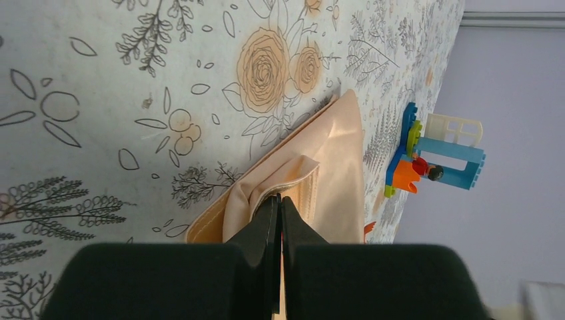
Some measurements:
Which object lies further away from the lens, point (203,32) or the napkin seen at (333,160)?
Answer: It's the napkin seen at (333,160).
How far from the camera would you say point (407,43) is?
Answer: Roughly 34.1 centimetres.
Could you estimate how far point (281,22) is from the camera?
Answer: 13.5 centimetres or so.
